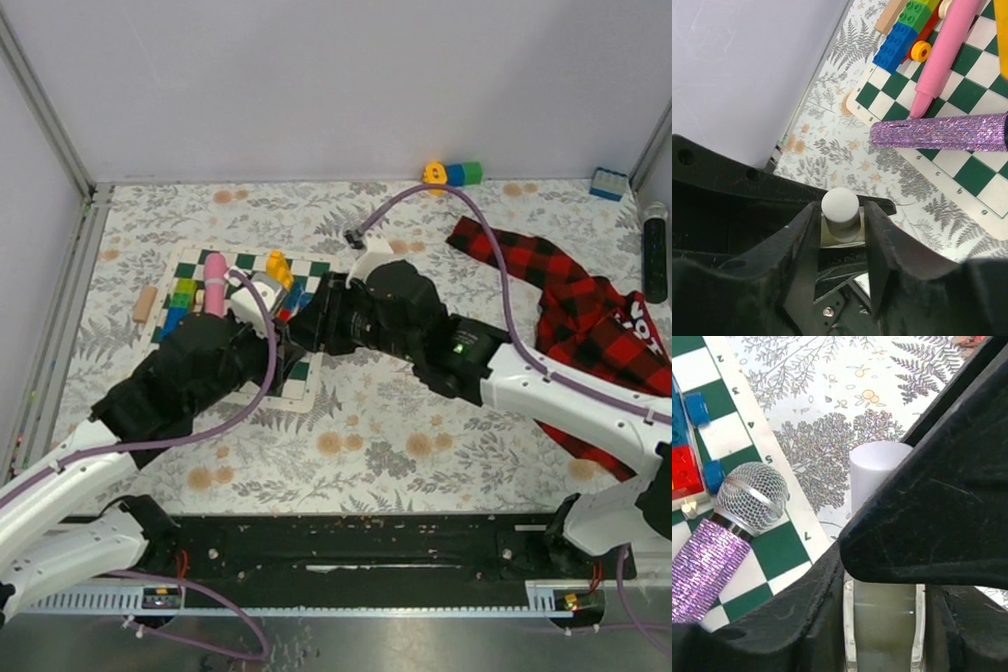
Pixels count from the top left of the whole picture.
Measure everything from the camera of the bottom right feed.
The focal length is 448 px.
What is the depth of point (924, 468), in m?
0.08
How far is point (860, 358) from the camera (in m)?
0.43
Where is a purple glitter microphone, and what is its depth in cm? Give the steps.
Pixel: (709, 552)
Opposite edges: (690, 536), (738, 568)
Apparent span = sqrt((738 - 690)^2 + (568 - 536)^2) = 58 px
Physical span ≈ 3.9 cm
Depth = focal length * physical span / apparent span = 448 * 3.9 / 58 = 30.1 cm
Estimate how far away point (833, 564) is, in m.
0.12
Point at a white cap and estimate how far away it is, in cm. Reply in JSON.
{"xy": [877, 469], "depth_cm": 9.5}
